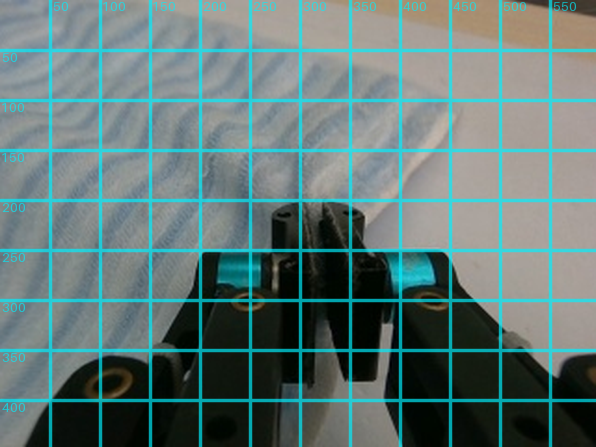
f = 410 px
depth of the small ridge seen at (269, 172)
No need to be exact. I'd estimate 13 cm.
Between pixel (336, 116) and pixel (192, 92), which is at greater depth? Pixel (192, 92) sits farther back.
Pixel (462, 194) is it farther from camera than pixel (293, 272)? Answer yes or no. yes
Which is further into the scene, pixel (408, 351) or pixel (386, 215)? The farther one is pixel (386, 215).
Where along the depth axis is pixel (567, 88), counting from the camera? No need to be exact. Pixel (567, 88) sits about 18 cm away.
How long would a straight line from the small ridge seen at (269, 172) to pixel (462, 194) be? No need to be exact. About 7 cm.
